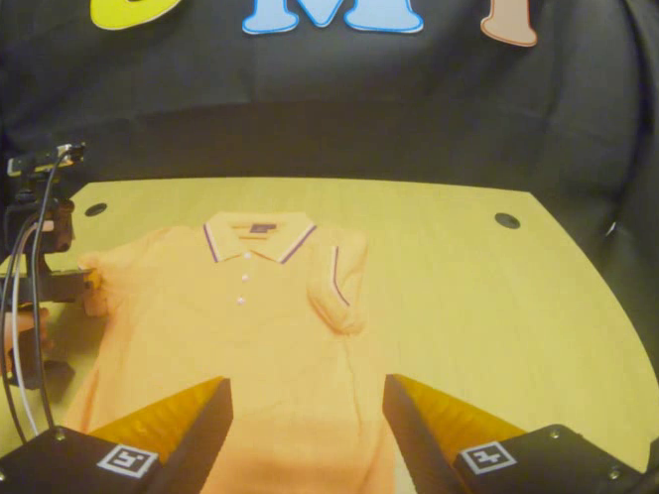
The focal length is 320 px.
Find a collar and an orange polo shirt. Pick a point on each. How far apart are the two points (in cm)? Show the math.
Collar: at (294, 226), depth ≈ 46.4 cm
Orange polo shirt: at (228, 299), depth ≈ 35.3 cm
Offset across the image ≈ 12.4 cm
Depth offset = 46.4 - 35.3 = 11.1 cm
Straight-line distance = sqrt(offset across the image^2 + depth offset^2) = sqrt(12.4^2 + 11.1^2) = 16.6 cm
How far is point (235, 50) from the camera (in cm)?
48.7
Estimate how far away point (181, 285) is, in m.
0.369
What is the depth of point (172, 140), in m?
0.600
